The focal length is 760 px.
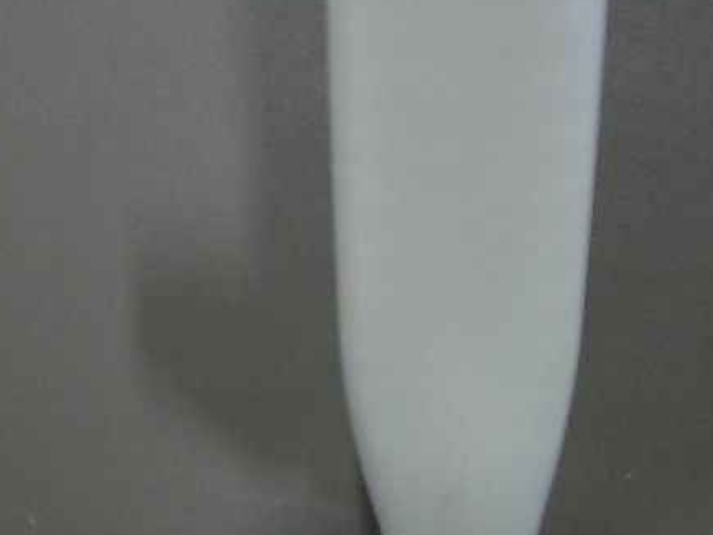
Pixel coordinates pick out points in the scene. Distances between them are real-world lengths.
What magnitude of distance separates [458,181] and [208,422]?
109mm

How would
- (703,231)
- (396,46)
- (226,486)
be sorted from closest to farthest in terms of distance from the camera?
(396,46), (703,231), (226,486)

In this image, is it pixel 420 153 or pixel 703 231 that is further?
pixel 703 231

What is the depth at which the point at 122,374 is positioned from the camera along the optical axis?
191mm

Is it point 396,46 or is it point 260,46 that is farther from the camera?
point 260,46

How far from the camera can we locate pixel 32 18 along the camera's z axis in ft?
0.588

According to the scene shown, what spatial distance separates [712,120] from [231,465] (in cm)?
14.1

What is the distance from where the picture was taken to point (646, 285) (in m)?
0.176

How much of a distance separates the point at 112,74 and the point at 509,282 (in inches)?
4.52

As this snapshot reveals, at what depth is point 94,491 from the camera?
0.645ft

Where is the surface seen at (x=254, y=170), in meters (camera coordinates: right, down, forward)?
(-0.024, -0.023, 0.181)

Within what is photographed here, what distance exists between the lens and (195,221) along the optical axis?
18.4cm

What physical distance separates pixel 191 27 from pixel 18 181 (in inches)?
2.22

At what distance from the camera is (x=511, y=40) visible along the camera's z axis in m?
0.107

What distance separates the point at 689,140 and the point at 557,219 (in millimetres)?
76

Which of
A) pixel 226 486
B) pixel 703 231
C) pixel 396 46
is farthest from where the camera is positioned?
pixel 226 486

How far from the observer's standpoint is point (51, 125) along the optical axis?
18.3cm

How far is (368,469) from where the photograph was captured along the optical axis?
0.125 metres

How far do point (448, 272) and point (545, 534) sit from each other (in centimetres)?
10.5

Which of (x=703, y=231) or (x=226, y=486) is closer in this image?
(x=703, y=231)

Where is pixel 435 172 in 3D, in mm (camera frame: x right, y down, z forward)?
(12, -14, 110)

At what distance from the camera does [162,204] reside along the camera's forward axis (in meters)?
0.184

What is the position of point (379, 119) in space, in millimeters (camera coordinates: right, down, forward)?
(3, -22, 112)
